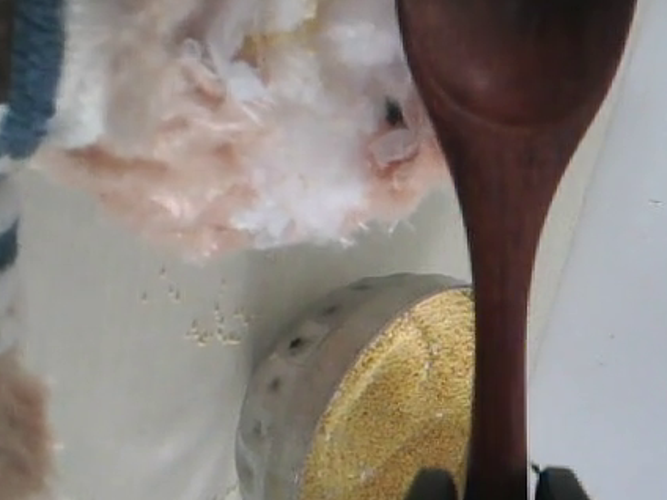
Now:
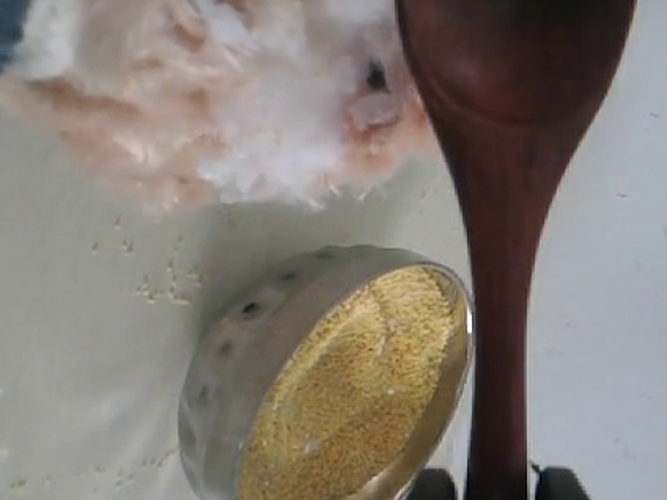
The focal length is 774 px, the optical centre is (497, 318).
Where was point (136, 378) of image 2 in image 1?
[192, 419]
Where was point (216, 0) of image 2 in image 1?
[232, 59]
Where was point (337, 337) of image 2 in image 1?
[382, 365]
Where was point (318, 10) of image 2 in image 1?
[331, 57]
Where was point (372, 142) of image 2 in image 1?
[394, 177]
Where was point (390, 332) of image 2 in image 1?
[434, 356]
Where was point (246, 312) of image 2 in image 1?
[292, 347]
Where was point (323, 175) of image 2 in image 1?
[350, 213]
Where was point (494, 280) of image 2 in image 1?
moved
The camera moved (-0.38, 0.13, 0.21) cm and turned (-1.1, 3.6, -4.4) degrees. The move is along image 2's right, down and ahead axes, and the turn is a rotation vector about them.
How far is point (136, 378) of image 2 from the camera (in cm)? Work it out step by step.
Same point in image 1: (192, 419)
Lens distortion: small
Without the rotation = (192, 419) rotated by (1.1, -3.6, 4.4) degrees = (129, 380)
Disparity in x = 129 − 136 = -7 px, too small to triangulate
Estimated depth ≈ 29.2 cm
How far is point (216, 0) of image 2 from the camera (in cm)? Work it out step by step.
Same point in image 1: (232, 59)
Lens distortion: small
Without the rotation = (232, 59) rotated by (1.1, -3.6, 4.4) degrees = (196, 14)
Disparity in x = 196 − 216 = -20 px
Pixels from centre = 196 − 497 = -301 px
Depth = (focal length × move right − pixels from centre × move ahead) / disparity = (774 × (-0.38) − (-301) × 0.21) / (-20) = (-294.12 − (-63.21)) / (-20) = -230.91 / (-20) = 11.5 cm
